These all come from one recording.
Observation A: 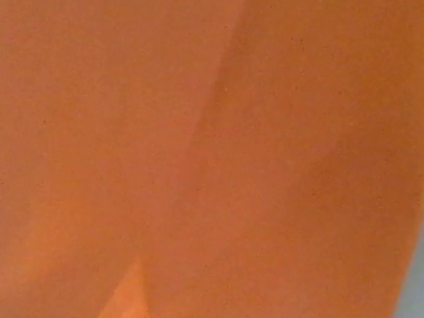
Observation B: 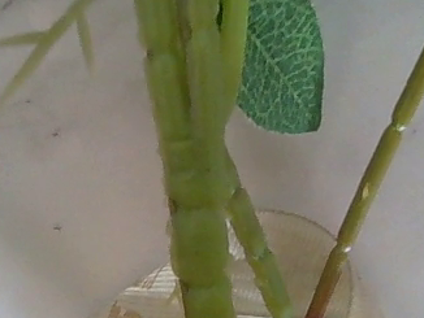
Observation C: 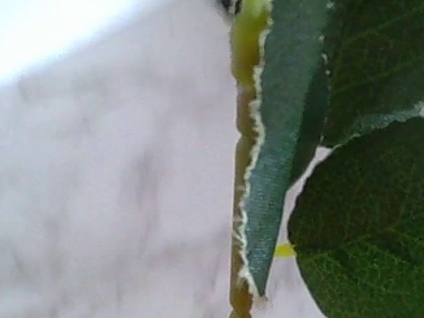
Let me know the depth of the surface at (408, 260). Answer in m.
about 0.088 m

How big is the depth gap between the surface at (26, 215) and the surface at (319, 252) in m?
about 0.230 m

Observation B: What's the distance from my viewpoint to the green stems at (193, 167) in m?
about 0.069 m

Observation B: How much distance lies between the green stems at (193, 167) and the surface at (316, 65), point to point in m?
about 0.034 m

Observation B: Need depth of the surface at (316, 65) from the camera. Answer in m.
about 0.089 m

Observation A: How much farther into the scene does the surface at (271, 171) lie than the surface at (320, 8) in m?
about 0.020 m

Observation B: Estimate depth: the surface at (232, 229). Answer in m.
about 0.098 m

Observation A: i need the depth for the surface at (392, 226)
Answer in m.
about 0.131 m

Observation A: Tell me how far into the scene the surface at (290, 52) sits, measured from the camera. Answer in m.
about 0.133 m

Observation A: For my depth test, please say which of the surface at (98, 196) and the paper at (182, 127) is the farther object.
the surface at (98, 196)

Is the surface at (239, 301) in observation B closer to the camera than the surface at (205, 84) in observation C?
yes

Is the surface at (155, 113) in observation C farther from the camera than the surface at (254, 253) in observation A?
yes

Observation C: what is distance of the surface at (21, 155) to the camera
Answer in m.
about 0.349 m

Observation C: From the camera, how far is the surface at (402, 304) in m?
about 0.088 m

